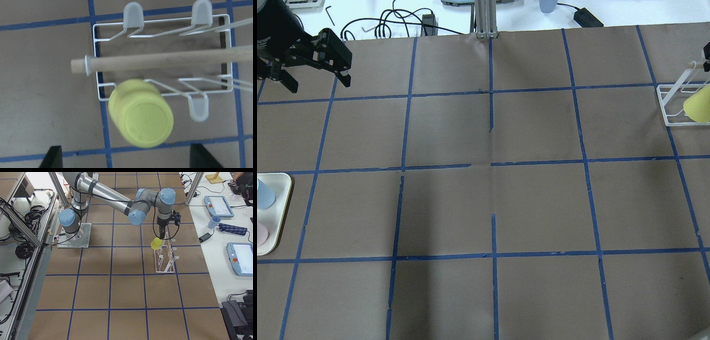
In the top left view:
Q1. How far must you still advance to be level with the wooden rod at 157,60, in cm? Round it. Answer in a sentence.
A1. Ignoring sideways offset, the wooden rod at 157,60 is ahead of the fingertips along the approach axis by 4 cm.

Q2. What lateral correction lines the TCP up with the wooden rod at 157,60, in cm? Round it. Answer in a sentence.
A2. For the fingers to line up with the wooden rod at 157,60, the hand should shift 3 cm right.

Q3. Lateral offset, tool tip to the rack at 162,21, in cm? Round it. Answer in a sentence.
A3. Lining my fingers up with the rack at 162,21 takes a sideways move of 8 cm right.

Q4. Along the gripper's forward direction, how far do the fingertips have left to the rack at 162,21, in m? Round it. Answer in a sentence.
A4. Counting only the direction the gripper points, the rack at 162,21 is ahead of the jaw tips by 0.22 m.

